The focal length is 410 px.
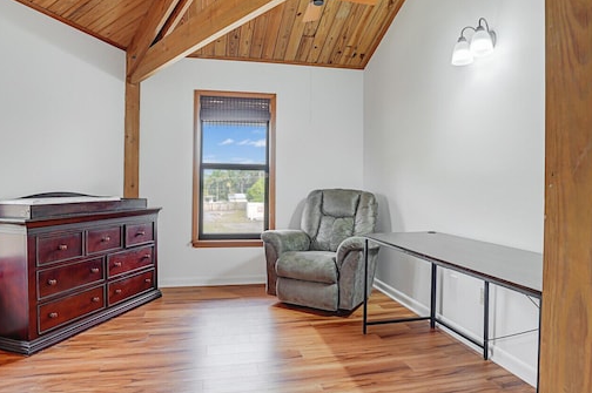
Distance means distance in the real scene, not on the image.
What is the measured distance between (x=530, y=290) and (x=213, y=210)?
3431 mm

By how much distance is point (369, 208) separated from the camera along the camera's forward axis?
407 cm

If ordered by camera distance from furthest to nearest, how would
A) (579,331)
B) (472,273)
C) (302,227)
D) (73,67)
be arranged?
(302,227) > (73,67) > (472,273) > (579,331)

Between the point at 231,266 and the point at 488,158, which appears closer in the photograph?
the point at 488,158

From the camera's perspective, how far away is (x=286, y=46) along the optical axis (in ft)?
14.1

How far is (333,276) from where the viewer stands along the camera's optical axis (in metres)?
3.45

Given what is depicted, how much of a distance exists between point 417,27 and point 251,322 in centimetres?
285

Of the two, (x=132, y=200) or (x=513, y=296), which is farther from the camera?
(x=132, y=200)

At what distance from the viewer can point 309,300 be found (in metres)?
3.54

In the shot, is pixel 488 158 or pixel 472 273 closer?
pixel 472 273

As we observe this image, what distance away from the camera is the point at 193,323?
3255 mm

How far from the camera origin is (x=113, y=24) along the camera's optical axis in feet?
11.9

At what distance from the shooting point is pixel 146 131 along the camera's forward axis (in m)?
4.20

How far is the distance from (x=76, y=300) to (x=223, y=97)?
2453mm

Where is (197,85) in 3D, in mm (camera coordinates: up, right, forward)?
(1194, -1050, 4311)

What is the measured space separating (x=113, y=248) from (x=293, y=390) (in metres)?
1.94

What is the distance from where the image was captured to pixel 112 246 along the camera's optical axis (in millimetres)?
3326

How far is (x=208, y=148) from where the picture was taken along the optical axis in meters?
4.46

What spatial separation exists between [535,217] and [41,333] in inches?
124

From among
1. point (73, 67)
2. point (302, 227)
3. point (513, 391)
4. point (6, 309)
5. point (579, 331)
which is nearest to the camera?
point (579, 331)

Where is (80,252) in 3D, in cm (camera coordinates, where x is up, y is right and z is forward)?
(-42, -161, 303)

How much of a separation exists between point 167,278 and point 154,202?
82cm

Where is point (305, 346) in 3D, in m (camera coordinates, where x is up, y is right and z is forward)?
(-1.02, 0.07, 2.83)
